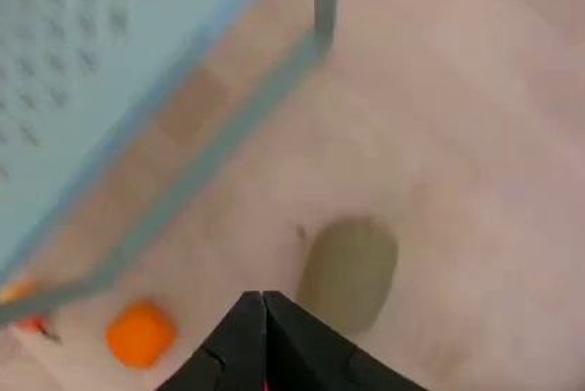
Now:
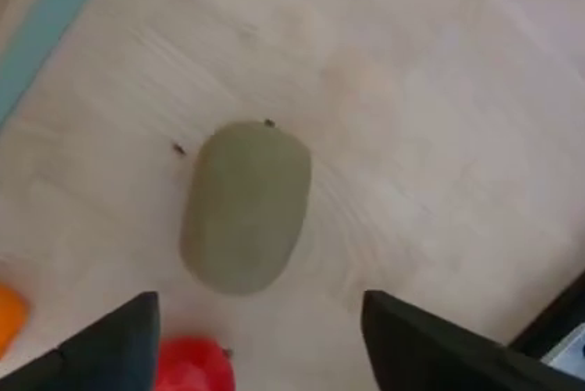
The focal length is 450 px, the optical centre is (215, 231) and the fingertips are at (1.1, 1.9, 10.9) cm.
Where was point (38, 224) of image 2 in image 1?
[194, 272]
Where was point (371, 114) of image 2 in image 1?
[449, 220]
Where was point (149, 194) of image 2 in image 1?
[276, 260]
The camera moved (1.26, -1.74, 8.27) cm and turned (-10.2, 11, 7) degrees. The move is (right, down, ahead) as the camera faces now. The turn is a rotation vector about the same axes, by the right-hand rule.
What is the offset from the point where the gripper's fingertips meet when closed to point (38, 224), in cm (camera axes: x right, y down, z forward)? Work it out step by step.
In image 1: (194, 272)
Lens distortion: small
With the camera's turn undone = (194, 272) rotated by (10.2, -11, -7) degrees = (106, 199)
Shift in x = 106 - 38 = 68 px
Pixels from centre = 106 - 215 = -109 px
Depth = (focal length * move right - pixels from centre * move ahead) / shift = (450 * 1.26 - (-109) * 8.27) / 68 = (567 - (-901.43)) / 68 = 1468.43 / 68 = 21.6 cm
Right of the camera = (x - centre x) * depth / focal length = (38 - 215) * 21.6 / 450 = -8.5 cm
Down from the camera = (y - centre y) * depth / focal length = (224 - 231) * 21.6 / 450 = -0.3 cm
Offset = (right, down, depth) - fingertips = (-8.5, -0.3, 21.6) - (1.1, 1.9, 10.9) = (-9.6, -2.2, 10.7) cm
Is that point where the fingertips would close? no
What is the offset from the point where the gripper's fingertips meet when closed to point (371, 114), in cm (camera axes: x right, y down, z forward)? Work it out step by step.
In image 1: (449, 220)
Lens distortion: small
With the camera's turn undone = (449, 220) rotated by (10.2, -11, -7) degrees = (345, 120)
Shift in x = 345 - 371 = -26 px
Pixels from centre = 345 - 215 = 130 px
Depth = (focal length * move right - pixels from centre * move ahead) / shift = (450 * 1.26 - 130 * 8.27) / (-26) = (567 - 1075.1) / (-26) = -508.1 / (-26) = 19.5 cm
Right of the camera = (x - centre x) * depth / focal length = (371 - 215) * 19.5 / 450 = 6.8 cm
Down from the camera = (y - centre y) * depth / focal length = (114 - 231) * 19.5 / 450 = -5.1 cm
Offset = (right, down, depth) - fingertips = (6.8, -5.1, 19.5) - (1.1, 1.9, 10.9) = (5.7, -7.0, 8.6) cm
Is that point where the fingertips would close? no
